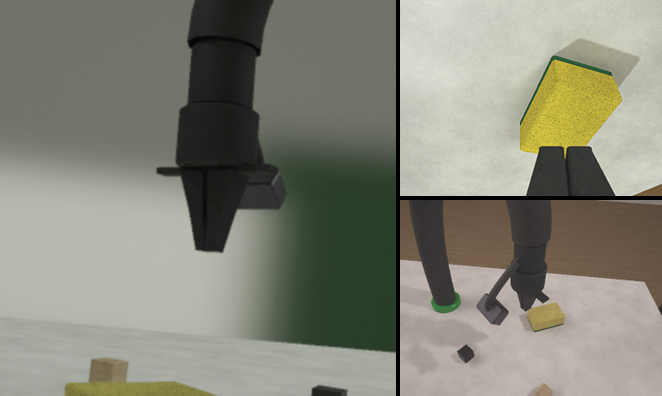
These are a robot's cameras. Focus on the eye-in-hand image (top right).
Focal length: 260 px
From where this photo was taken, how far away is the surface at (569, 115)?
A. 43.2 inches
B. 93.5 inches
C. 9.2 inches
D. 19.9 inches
C
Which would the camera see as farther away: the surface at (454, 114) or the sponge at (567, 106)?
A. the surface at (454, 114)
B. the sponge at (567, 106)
A
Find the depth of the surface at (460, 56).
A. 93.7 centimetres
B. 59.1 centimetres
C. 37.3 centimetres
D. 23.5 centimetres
D
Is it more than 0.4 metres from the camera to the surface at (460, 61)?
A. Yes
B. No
B
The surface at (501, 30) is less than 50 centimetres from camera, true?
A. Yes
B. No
A
